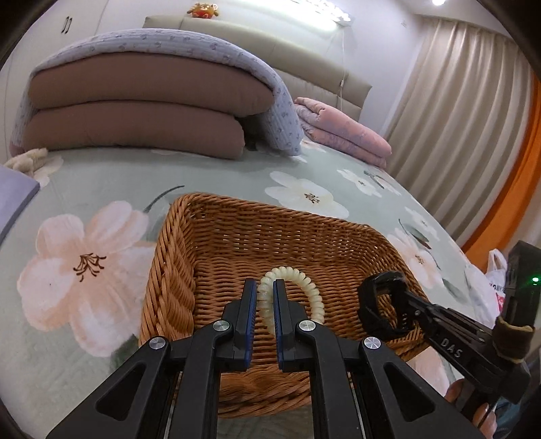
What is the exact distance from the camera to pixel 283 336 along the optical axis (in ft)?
0.250

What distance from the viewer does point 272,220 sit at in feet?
0.764

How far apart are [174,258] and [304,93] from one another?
1631mm

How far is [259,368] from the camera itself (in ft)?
0.453

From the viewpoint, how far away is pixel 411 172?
150.2 cm

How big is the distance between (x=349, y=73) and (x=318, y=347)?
1.981 metres

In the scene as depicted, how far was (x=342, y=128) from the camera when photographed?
100.4cm

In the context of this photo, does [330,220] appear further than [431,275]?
No

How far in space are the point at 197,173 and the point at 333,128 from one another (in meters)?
0.926

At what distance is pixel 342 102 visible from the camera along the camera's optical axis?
144.4 centimetres

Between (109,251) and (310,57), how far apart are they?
1726 millimetres

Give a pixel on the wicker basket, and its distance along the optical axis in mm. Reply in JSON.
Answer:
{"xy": [270, 236], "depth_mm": 239}

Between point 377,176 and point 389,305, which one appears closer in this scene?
point 389,305

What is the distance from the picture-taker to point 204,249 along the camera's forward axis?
219 mm

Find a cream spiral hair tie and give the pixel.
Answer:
[304,287]

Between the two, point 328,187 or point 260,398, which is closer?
point 260,398

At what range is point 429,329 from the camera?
12.1 cm

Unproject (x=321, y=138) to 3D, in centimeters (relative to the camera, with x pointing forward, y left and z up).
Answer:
(103.8, -30.3, 50.5)

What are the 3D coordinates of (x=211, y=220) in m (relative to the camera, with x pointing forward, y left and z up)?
(0.214, 0.057, 0.011)
